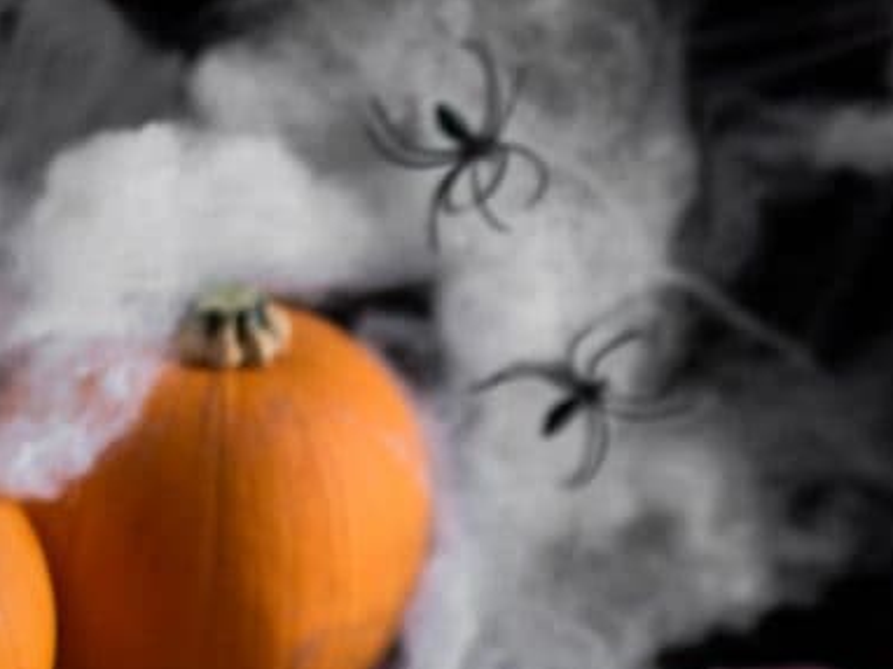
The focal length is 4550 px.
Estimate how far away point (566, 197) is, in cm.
120.9
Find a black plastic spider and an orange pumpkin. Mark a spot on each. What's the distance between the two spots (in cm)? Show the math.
Black plastic spider: pixel (585, 396), depth ≈ 122.7 cm
Orange pumpkin: pixel (239, 534), depth ≈ 112.3 cm
Difference across the image ≈ 9.6 cm
Depth difference = 122.7 − 112.3 = 10.4 cm
Total distance = √(difference across the image² + depth difference²) = √(9.6² + 10.4²) = 14.2 cm
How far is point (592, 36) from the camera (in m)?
1.20
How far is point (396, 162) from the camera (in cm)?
118.9
